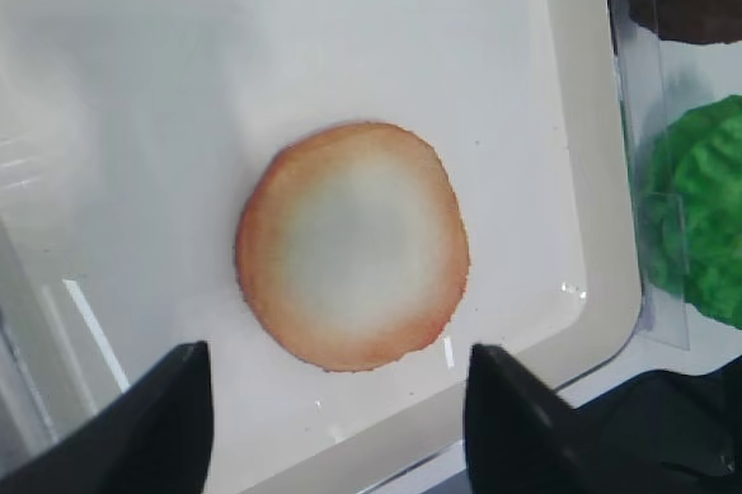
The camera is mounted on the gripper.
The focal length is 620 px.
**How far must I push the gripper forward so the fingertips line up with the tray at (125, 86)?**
About 10.3 centimeters.

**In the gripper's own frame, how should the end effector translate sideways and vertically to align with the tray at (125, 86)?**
6.8 centimeters left / 3.8 centimeters up.

